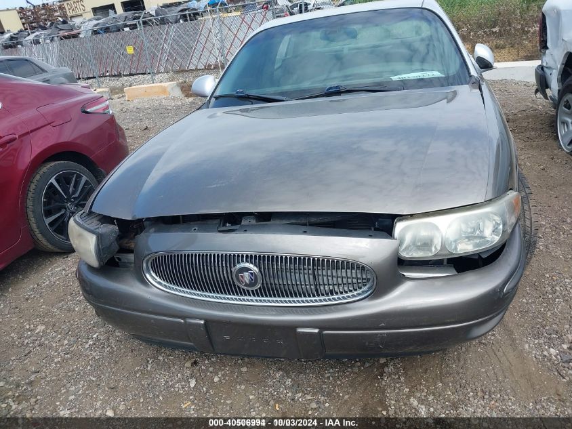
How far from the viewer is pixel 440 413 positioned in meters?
1.75

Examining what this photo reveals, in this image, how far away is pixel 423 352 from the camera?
164 cm

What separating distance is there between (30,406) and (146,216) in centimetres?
122

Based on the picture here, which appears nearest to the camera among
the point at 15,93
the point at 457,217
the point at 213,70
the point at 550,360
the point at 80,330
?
the point at 457,217

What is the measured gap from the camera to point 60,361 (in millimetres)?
2353

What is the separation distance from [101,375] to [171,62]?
14.0 m

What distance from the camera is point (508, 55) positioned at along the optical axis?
9402mm

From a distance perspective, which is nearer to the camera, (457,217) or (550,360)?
(457,217)

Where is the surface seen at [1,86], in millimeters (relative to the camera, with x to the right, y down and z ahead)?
(-2200, -991, 3269)

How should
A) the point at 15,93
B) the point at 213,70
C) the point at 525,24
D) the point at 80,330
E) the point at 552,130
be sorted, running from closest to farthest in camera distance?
the point at 80,330 < the point at 15,93 < the point at 552,130 < the point at 525,24 < the point at 213,70

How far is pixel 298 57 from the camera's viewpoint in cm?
289

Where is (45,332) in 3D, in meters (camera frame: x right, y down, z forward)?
(-1.49, 0.73, 2.63)

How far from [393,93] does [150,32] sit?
14.2 metres

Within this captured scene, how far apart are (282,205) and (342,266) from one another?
0.31 meters

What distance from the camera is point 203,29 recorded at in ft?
44.7

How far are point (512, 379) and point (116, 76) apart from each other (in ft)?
55.5

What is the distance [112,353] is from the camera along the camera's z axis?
2337 mm

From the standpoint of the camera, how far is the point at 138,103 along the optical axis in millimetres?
10198

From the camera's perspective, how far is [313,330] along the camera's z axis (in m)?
1.56

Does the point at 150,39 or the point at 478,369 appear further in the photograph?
the point at 150,39

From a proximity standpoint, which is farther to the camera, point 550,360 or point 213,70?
point 213,70

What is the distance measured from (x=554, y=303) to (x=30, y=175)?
354cm

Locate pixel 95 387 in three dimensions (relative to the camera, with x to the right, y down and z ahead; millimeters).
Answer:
(-961, 874, 2128)
